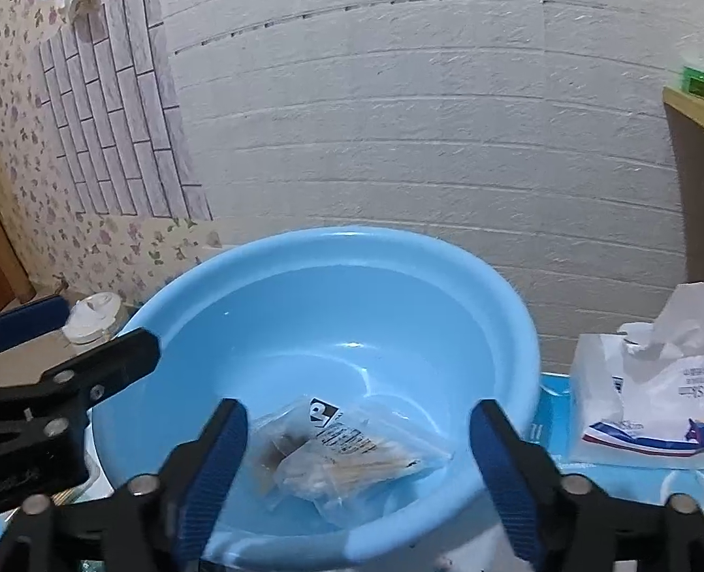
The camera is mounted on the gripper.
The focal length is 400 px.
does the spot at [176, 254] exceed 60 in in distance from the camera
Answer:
No
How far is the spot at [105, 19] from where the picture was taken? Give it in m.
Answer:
Roughly 0.644 m.
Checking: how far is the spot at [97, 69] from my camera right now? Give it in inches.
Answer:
Maybe 29.0 in.
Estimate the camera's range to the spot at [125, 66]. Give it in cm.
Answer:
About 70.9 cm.
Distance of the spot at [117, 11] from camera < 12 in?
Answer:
No
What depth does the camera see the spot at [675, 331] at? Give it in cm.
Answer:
18.2 cm from the camera.
